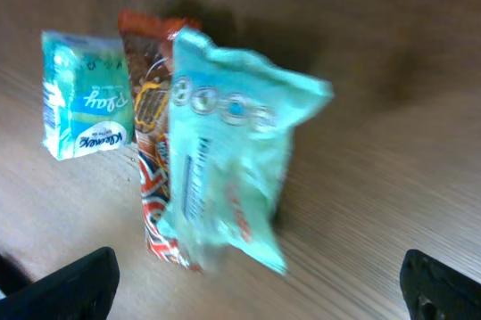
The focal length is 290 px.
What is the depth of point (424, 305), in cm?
8.3
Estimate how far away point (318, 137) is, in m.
0.154
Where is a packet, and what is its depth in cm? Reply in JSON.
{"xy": [88, 110], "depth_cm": 17.7}
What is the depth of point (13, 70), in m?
0.283
